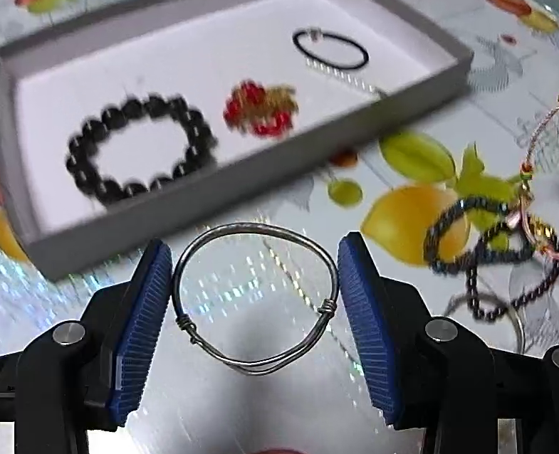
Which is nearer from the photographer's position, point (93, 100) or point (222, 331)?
point (222, 331)

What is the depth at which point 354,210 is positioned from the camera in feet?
0.756

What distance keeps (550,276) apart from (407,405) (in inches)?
6.98

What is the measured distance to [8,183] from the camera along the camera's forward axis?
197 millimetres

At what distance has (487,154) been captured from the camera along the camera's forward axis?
10.15 inches

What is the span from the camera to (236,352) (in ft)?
0.603

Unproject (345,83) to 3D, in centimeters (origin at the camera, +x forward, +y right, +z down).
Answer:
(29.0, 4.7, -9.8)

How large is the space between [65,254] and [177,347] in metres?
0.065

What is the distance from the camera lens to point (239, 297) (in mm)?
199

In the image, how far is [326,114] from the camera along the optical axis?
271 millimetres

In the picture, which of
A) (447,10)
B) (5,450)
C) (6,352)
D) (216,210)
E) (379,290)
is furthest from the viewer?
(447,10)

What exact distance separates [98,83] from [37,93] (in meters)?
0.049

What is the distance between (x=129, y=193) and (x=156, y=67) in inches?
5.04

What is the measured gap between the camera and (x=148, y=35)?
12.48 inches

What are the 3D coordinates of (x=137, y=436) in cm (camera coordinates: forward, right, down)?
(15.9, -5.5, 8.8)

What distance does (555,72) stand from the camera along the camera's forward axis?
32.1 cm

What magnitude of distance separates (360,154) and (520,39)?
0.811 ft

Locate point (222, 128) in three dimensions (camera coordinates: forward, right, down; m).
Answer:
(0.259, -0.034, -0.059)

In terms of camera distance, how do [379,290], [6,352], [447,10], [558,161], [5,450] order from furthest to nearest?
[447,10] → [558,161] → [6,352] → [5,450] → [379,290]

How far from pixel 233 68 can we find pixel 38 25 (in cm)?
21.1

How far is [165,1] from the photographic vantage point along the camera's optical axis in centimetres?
30.6

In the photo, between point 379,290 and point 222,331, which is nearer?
point 379,290

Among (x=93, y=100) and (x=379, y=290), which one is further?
(x=93, y=100)
